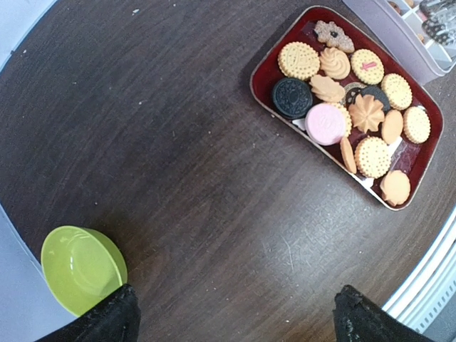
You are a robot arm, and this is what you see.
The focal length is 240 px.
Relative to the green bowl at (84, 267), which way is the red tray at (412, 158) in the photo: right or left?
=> right
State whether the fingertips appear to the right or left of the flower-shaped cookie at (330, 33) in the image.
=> left
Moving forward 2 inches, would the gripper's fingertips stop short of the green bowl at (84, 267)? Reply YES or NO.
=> YES
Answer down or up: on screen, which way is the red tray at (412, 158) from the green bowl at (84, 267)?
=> up
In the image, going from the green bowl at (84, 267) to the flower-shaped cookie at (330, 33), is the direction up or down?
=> up
